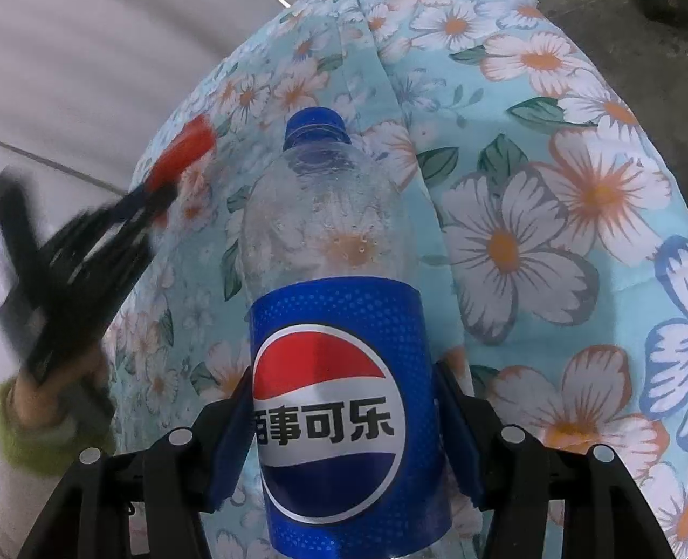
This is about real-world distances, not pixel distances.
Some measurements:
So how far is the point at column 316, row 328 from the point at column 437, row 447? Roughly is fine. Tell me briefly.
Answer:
Approximately 2 in.
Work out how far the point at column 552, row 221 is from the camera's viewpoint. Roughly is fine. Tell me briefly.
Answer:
4 in.
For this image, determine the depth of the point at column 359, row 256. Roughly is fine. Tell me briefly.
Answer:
I'd estimate 4 in.
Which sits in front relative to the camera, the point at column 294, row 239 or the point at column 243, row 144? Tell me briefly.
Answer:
Closer: the point at column 294, row 239
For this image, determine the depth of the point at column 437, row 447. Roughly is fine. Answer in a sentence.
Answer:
The camera is 3 in from the point at column 437, row 447.
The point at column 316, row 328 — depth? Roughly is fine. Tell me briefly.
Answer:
I'd say 3 in.
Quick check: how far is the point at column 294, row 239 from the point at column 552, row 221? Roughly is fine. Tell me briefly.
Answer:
About 4 in.
